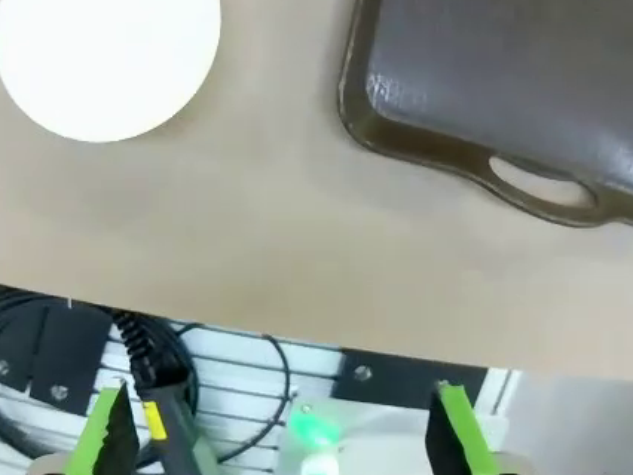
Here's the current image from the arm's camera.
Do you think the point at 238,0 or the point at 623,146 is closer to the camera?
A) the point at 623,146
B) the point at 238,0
B
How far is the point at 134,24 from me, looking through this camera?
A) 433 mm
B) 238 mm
B
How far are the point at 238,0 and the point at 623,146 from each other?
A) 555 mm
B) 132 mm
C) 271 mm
C
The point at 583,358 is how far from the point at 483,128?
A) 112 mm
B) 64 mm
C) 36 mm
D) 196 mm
D
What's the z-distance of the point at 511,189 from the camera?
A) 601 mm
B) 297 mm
B
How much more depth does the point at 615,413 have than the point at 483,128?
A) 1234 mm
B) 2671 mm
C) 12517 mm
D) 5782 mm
A
